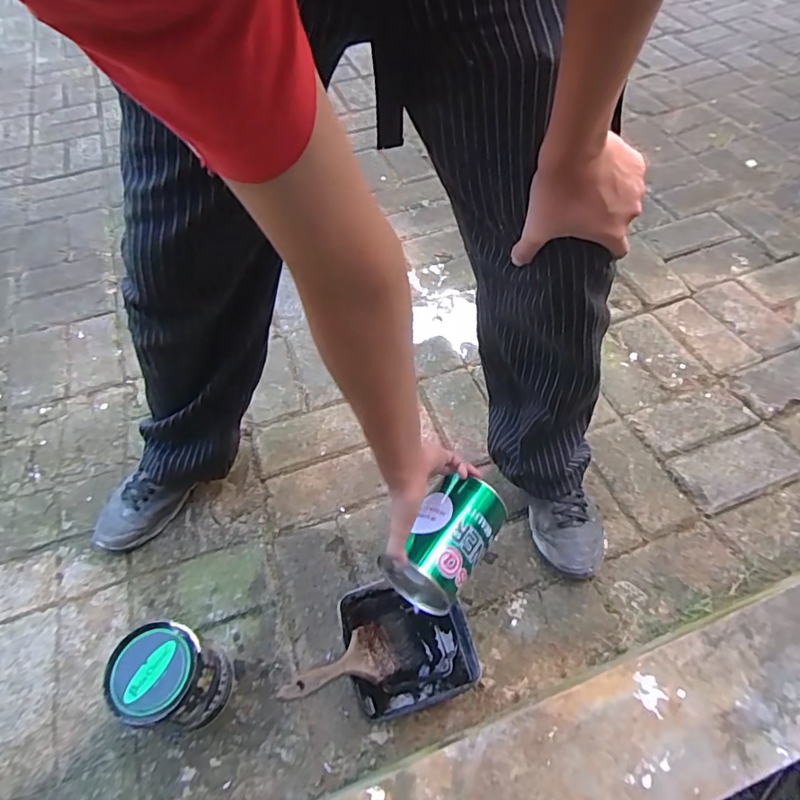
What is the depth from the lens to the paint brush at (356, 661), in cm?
64.2
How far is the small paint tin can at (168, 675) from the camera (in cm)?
64.8
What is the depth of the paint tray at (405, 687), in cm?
70.6
